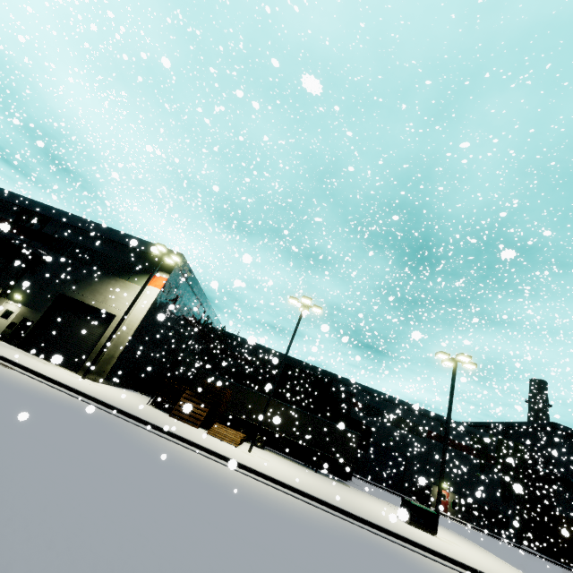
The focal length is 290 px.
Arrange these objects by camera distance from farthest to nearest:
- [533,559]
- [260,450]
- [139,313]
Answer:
[533,559], [139,313], [260,450]

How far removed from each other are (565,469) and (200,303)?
5173 centimetres

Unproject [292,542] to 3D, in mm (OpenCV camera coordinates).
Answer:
(140, 6137, 6879)

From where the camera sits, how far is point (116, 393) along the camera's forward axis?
17.6 meters

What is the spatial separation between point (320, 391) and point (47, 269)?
26726 millimetres

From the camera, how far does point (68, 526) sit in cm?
402

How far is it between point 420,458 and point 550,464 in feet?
58.8

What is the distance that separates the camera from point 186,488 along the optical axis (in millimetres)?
7465

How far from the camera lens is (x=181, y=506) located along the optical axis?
623 centimetres

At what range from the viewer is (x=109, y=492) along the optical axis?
549 centimetres

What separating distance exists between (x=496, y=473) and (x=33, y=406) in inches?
1945

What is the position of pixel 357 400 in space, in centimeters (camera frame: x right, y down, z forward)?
(994, 1594, 4000)

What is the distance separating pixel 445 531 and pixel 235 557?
20353 millimetres

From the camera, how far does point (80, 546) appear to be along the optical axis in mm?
3734

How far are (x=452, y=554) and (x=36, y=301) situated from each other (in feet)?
96.4

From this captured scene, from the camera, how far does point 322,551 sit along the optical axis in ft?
23.2

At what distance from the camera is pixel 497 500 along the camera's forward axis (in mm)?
35875

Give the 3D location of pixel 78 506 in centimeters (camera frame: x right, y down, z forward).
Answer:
(-335, 353, 461)

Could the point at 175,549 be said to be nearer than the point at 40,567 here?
No

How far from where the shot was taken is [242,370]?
41.4 m

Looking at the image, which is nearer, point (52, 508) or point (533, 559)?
point (52, 508)

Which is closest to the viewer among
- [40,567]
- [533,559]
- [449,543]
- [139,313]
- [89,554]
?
[40,567]

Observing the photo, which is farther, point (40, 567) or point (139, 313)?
point (139, 313)
